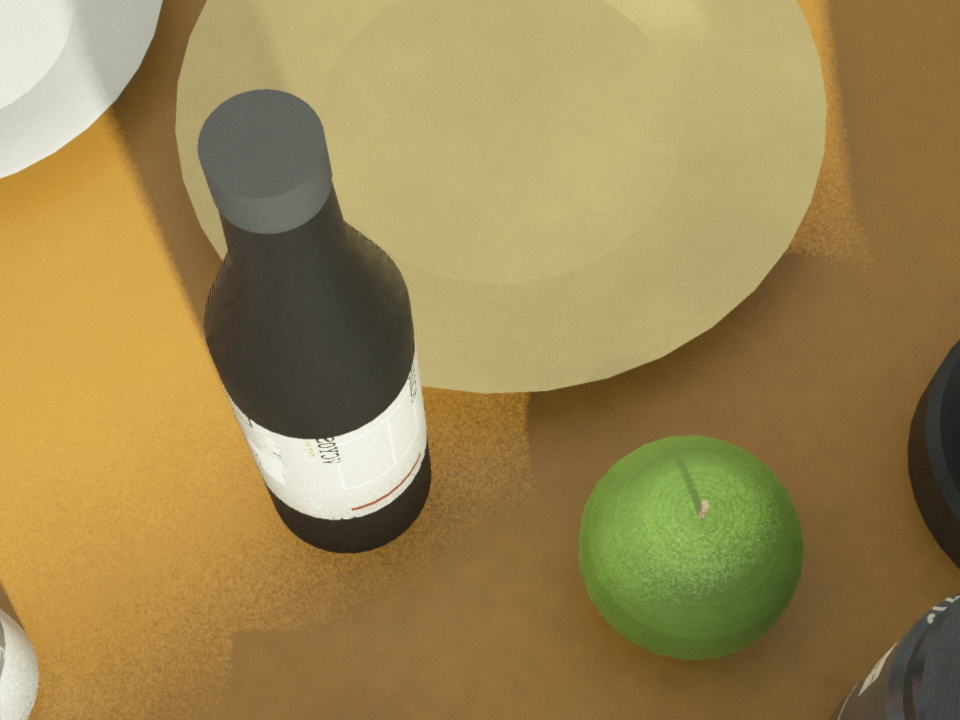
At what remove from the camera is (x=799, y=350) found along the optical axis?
595 mm

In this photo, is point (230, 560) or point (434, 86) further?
point (434, 86)

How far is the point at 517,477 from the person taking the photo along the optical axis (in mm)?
576

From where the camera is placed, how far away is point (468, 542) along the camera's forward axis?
56.6cm

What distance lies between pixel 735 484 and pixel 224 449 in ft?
0.64

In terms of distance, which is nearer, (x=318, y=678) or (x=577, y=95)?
(x=318, y=678)

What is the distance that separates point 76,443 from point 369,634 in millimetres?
134

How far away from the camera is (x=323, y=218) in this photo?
0.38 meters

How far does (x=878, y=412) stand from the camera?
584mm

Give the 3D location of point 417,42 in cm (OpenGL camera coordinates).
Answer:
(-2.6, 13.2, -65.1)

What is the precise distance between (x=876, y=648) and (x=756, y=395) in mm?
103

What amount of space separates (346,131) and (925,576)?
0.28m

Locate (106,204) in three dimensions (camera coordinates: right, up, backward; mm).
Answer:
(-150, 62, -626)

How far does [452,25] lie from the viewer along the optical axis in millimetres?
654

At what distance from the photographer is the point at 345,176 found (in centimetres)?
62.5

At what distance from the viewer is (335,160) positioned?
2.060 feet

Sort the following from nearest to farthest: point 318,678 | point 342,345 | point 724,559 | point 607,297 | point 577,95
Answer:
point 342,345 → point 724,559 → point 318,678 → point 607,297 → point 577,95
